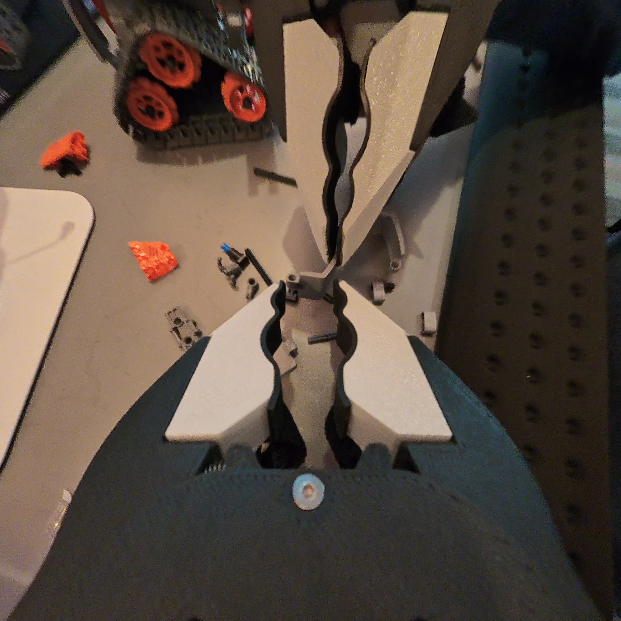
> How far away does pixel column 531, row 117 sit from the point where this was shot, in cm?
Measured from the camera, pixel column 531, row 117 is 21.1 cm away.
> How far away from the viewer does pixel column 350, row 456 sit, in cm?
Seen from the camera, pixel column 350, row 456 lies at a depth of 16.1 cm.
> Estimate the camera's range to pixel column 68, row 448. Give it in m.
Pixel column 68, row 448 lies at roughly 0.164 m from the camera.
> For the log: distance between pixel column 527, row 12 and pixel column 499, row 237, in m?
The distance separating pixel column 527, row 12 and pixel column 499, row 237 is roughly 0.152 m.
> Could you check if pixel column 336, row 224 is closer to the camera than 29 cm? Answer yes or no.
Yes
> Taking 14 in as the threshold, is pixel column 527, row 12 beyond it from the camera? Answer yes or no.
No
